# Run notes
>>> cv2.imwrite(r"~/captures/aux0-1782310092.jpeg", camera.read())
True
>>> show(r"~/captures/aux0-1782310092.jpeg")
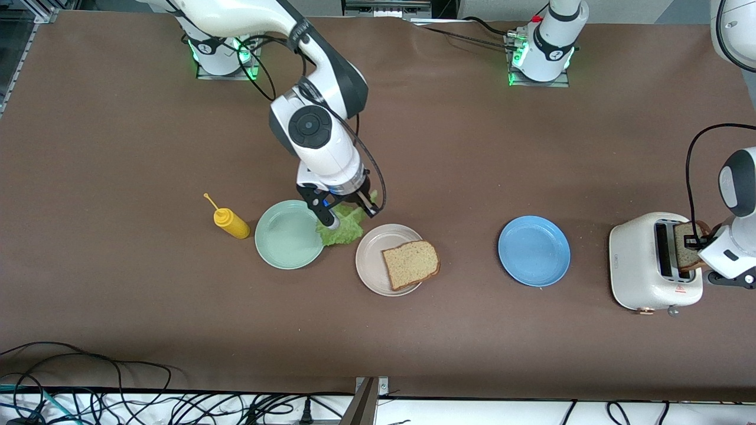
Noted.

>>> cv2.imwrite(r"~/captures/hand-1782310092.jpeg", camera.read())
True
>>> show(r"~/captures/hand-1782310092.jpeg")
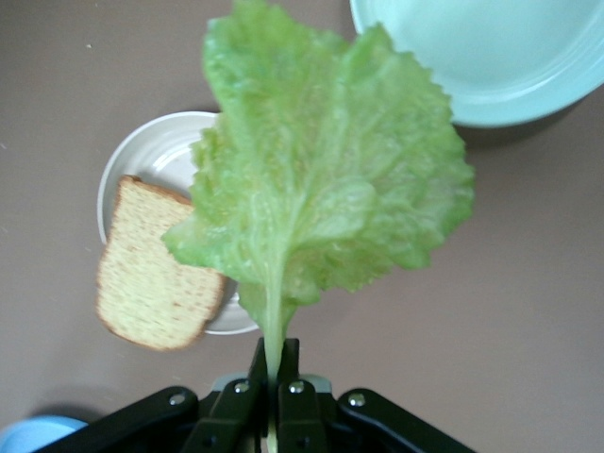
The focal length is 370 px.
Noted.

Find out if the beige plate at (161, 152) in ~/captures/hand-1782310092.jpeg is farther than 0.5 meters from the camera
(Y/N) N.
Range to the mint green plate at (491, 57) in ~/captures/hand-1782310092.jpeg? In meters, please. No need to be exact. 0.26 meters.
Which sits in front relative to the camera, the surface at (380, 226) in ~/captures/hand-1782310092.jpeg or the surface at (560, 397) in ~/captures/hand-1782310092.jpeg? The surface at (380, 226) in ~/captures/hand-1782310092.jpeg.
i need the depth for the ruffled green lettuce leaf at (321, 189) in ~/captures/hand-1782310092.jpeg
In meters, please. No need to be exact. 0.13 meters.
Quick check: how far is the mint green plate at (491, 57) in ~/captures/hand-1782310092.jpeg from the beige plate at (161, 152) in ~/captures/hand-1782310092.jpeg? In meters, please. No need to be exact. 0.27 meters.
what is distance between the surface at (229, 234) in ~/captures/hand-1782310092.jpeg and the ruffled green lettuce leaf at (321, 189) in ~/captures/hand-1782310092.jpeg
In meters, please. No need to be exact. 0.04 meters.
